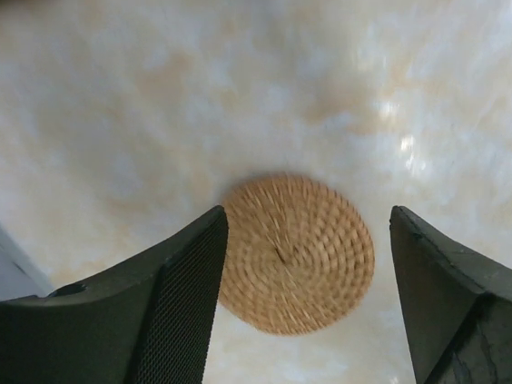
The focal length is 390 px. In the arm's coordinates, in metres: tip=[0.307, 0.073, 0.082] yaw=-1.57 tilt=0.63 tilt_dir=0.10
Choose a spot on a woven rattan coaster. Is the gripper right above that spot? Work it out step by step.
Woven rattan coaster: pixel (298, 272)
Going straight down, the gripper lands at: (317, 174)
Error right in the image ≈ -0.011 m
Error up in the image ≈ -0.057 m
Image right, in the arm's axes = (cos(yaw), sin(yaw)) = (cos(-1.57), sin(-1.57)) = (0.001, -1.000)
Image up, in the arm's axes = (-sin(yaw), cos(yaw)) = (1.000, 0.001)
Move = error right × image right + error up × image up = -0.011 × (0.001, -1.000) + (-0.057) × (1.000, 0.001) = (-0.057, 0.011) m
Target = tip + move = (0.307, 0.073) + (-0.057, 0.011) = (0.250, 0.084) m
Length of the move = √((-0.057)² + 0.011²) = 0.058 m
Lined up (within 0.02 m)? 0.058 ≥ 0.02, so no
